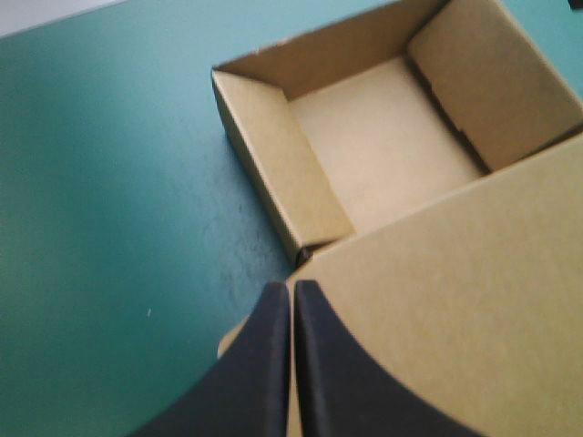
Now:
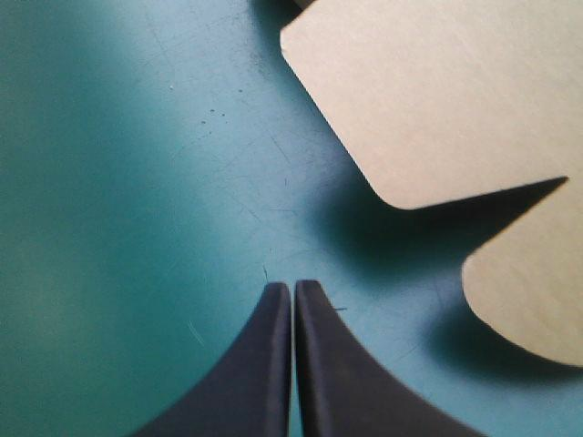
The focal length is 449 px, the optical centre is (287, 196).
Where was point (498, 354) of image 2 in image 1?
out of view
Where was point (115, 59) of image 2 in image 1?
[93, 281]
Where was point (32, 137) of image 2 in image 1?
[23, 379]
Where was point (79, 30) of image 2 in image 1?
[55, 239]
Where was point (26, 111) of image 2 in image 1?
[14, 346]
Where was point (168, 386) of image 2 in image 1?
out of view
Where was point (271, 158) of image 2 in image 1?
hidden
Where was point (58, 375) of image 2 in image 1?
out of view
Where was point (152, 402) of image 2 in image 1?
out of view
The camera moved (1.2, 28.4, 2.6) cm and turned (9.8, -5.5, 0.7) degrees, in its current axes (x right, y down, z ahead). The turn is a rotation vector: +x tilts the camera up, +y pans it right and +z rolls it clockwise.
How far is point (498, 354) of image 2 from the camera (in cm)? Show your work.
Match in image 1: out of view, so can't triangulate
Depth ≈ 25.4 cm
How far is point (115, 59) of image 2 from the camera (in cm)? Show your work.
Match in image 1: (93, 281)
Lens distortion: small
Corrected for the turn = (93, 281) rotated by (-9.8, 5.5, -0.7) degrees = (136, 362)
Shift in y = 362 - 59 = 303 px
Pixels from centre = 362 - 196 = 166 px
Depth = (focal length · move down - pixels from centre · move ahead) / shift = (449 · 28.4 - 166 · 2.6) / 303 = (12751.6 - 431.6) / 303 = 12320 / 303 = 40.7 cm
